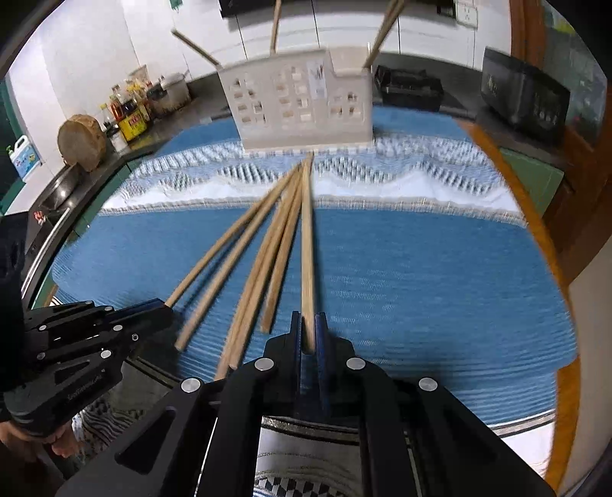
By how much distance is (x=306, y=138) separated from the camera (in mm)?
286

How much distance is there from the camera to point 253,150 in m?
0.32

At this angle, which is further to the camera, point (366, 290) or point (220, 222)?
point (220, 222)

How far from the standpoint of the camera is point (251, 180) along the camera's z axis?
0.889ft

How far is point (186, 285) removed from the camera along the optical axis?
0.600ft

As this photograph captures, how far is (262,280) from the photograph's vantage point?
17.7 centimetres

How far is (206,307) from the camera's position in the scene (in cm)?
17.2

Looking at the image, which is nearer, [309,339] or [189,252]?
[309,339]

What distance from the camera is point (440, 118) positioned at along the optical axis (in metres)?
0.35

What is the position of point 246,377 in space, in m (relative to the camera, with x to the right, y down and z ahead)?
(-0.020, 0.040, 0.072)

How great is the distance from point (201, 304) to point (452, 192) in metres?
0.27

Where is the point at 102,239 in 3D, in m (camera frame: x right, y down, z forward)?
(-0.321, -0.033, 0.270)

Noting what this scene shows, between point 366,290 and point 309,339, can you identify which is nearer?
point 309,339

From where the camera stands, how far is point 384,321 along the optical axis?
0.15 meters

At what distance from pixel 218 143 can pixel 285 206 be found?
0.886ft

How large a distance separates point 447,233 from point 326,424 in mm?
181

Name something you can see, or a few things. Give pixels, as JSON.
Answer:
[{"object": "round wooden board", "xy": [81, 141]}]

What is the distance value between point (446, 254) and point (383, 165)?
0.14m
